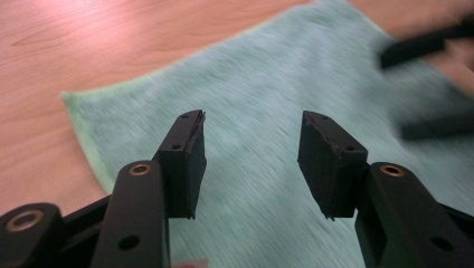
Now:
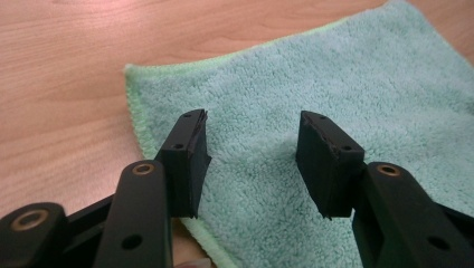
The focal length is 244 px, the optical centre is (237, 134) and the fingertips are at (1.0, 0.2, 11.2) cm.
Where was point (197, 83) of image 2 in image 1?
[134, 94]
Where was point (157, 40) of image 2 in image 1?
[99, 62]
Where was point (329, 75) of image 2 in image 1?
[254, 69]
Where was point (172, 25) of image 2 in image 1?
[113, 47]
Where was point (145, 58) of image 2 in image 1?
[89, 78]
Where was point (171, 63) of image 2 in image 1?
[111, 79]
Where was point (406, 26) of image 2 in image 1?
[330, 15]
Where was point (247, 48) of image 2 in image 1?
[180, 57]
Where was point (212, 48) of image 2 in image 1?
[148, 61]
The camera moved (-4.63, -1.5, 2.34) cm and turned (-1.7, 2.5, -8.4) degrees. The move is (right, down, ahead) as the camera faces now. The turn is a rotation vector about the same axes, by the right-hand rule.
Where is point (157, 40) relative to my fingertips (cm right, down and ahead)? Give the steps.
In image 1: (99, 62)
Lens distortion: small
Without the rotation = (99, 62) rotated by (1.7, -2.5, 8.4) degrees = (96, 31)
Disparity in x = 96 - 157 = -61 px
Pixels from centre = 96 - 237 = -141 px
Depth = (focal length * move right - pixels from centre * move ahead) / disparity = (244 * (-4.63) - (-141) * 2.34) / (-61) = (-1129.72 - (-329.94)) / (-61) = -799.78 / (-61) = 13.1 cm
Right of the camera = (x - centre x) * depth / focal length = (157 - 237) * 13.1 / 244 = -4.3 cm
Down from the camera = (y - centre y) * depth / focal length = (40 - 134) * 13.1 / 244 = -5.0 cm
From the fingertips = (right, down, depth) - fingertips = (-4.3, -5.0, 13.1) - (1.0, 0.2, 11.2) = (-5.3, -5.2, 1.9) cm
Between the fingers? no
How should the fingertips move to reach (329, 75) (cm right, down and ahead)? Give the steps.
In image 1: (254, 69)
Lens distortion: small
Without the rotation = (254, 69) rotated by (1.7, -2.5, 8.4) degrees = (253, 64)
Disparity in x = 253 - 329 = -76 px
Pixels from centre = 253 - 237 = 16 px
Depth = (focal length * move right - pixels from centre * move ahead) / disparity = (244 * (-4.63) - 16 * 2.34) / (-76) = (-1129.72 - 37.44) / (-76) = -1167.16 / (-76) = 15.4 cm
Right of the camera = (x - centre x) * depth / focal length = (329 - 237) * 15.4 / 244 = 5.8 cm
Down from the camera = (y - centre y) * depth / focal length = (75 - 134) * 15.4 / 244 = -3.7 cm
From the fingertips = (right, down, depth) - fingertips = (5.8, -3.7, 15.4) - (1.0, 0.2, 11.2) = (4.8, -3.9, 4.2) cm
Between the fingers? no
